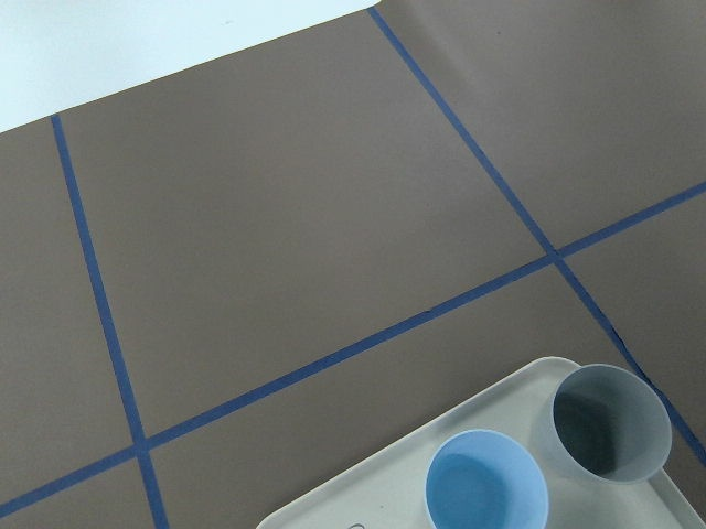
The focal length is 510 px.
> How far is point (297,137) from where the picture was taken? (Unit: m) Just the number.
0.557
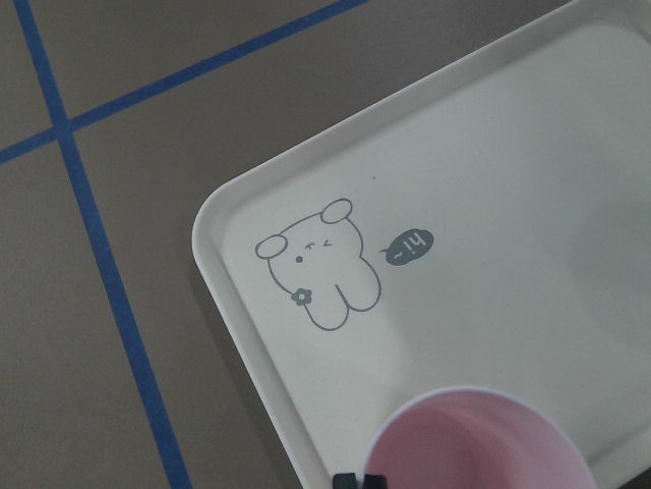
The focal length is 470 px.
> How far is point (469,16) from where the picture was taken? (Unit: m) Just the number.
0.300
